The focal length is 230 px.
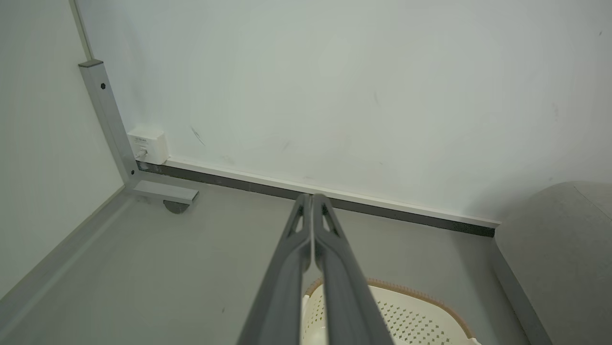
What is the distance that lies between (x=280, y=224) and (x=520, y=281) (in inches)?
24.58

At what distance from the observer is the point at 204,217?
685mm

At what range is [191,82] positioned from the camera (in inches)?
23.64

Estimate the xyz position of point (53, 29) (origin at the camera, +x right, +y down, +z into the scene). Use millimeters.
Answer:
(-446, -270, 378)

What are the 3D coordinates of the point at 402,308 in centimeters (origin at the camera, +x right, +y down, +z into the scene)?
(18.5, 24.2, 44.2)

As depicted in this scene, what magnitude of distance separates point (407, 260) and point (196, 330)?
0.56 m

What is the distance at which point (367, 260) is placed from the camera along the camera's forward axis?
0.66 metres

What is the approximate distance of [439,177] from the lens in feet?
2.26

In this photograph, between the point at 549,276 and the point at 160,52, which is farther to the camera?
the point at 160,52

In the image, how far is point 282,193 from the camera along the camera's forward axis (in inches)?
31.01

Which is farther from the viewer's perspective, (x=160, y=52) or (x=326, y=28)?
(x=160, y=52)

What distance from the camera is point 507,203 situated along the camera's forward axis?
720 millimetres

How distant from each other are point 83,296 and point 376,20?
2.792 feet

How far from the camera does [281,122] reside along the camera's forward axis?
640 mm

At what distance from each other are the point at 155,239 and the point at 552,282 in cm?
92.3

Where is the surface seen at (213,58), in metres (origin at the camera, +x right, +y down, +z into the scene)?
(-0.226, -0.302, 0.560)

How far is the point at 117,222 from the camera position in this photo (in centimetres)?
62.4

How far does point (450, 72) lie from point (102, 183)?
861 millimetres

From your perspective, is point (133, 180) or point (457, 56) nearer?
point (457, 56)

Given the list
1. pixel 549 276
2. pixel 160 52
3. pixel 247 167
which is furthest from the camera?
pixel 247 167

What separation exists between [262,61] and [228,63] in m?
0.09

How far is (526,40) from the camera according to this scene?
1.523ft

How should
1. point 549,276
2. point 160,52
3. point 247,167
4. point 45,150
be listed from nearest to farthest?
point 45,150
point 549,276
point 160,52
point 247,167
